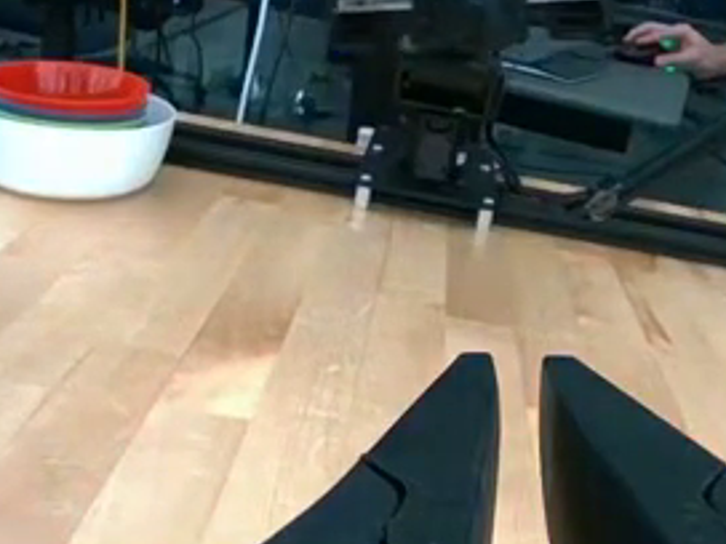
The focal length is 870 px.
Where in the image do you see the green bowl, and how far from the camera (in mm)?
[94, 126], 637 mm

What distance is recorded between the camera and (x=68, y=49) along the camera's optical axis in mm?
2255

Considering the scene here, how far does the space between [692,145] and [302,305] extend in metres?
0.406

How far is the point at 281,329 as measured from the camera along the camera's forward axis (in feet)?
1.707

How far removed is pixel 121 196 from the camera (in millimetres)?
678

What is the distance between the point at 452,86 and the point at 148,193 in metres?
0.263

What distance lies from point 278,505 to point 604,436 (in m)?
0.310

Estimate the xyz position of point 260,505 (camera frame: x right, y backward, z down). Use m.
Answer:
(-0.042, -0.372, 0.098)

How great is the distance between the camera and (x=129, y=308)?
51.6 centimetres

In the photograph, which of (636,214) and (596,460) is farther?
(636,214)

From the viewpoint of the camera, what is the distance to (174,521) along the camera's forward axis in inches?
14.01

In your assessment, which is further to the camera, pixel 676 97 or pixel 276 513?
pixel 676 97

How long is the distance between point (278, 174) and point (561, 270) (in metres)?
0.264

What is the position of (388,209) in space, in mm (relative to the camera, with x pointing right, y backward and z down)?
(24, -758, -55)

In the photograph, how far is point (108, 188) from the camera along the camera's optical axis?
0.653 metres

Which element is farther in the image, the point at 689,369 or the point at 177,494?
the point at 689,369

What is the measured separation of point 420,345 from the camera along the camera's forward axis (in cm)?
53.0

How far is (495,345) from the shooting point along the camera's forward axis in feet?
1.789
